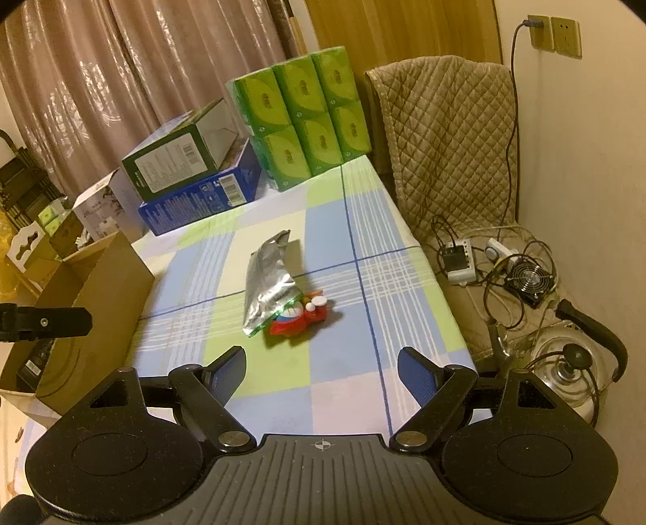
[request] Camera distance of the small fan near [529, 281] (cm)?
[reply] Roughly 62.9 centimeters from the viewpoint.
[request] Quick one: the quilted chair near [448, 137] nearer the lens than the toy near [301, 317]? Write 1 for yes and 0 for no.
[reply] 0
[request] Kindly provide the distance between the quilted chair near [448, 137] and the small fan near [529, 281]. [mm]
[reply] Roughly 420 millimeters in a straight line.
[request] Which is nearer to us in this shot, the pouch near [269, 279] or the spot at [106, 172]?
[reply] Should be the pouch near [269, 279].
